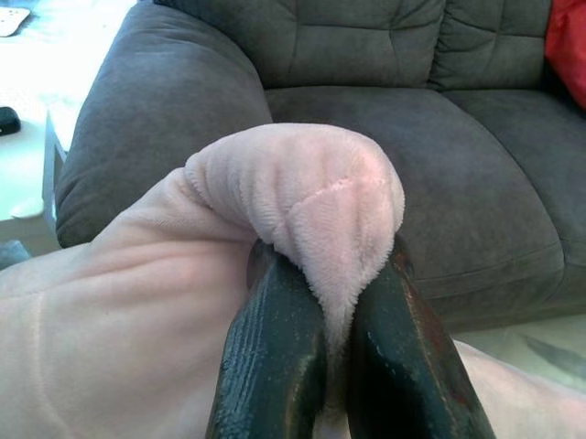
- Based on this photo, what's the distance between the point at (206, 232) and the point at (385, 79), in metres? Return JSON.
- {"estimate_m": 0.881}
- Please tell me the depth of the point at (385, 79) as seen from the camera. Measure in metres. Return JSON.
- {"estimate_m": 0.889}
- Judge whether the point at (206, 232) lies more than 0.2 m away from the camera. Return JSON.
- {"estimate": false}
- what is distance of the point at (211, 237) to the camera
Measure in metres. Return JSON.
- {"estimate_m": 0.114}
